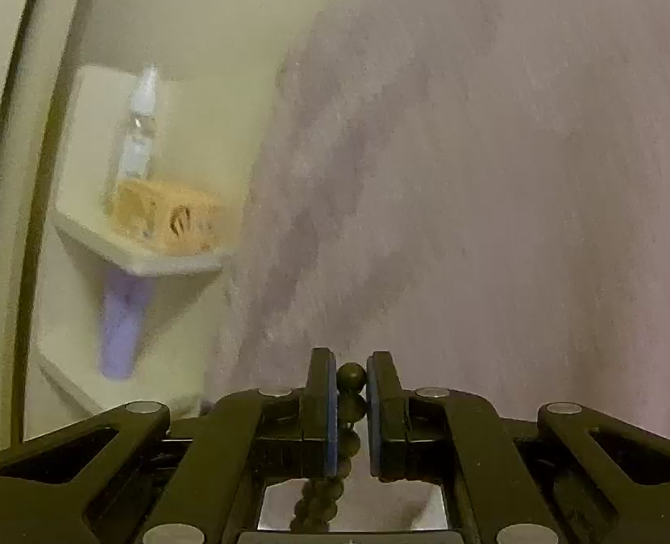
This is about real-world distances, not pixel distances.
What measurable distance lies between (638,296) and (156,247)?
0.314 m

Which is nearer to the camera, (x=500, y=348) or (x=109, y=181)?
(x=500, y=348)

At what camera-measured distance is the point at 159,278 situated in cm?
47.9

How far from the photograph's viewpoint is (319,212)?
1.361ft

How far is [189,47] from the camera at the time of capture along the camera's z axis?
484 mm

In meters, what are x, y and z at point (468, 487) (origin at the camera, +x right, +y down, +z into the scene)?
(0.016, 0.026, 0.067)

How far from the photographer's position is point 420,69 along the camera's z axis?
1.187 ft

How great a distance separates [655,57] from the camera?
287 millimetres

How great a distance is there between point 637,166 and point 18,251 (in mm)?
596

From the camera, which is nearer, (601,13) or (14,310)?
(601,13)

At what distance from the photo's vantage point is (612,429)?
0.078 m

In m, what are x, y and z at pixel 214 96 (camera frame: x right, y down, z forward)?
(-0.099, -0.143, 0.472)

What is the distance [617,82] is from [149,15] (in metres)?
0.414

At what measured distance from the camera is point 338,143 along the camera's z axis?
0.400m

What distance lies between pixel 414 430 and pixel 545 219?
272mm

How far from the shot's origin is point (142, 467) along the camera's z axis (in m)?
0.077

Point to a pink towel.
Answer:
(551,187)

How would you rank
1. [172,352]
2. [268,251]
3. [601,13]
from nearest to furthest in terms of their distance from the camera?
[601,13] < [268,251] < [172,352]

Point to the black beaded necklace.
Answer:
[343, 456]
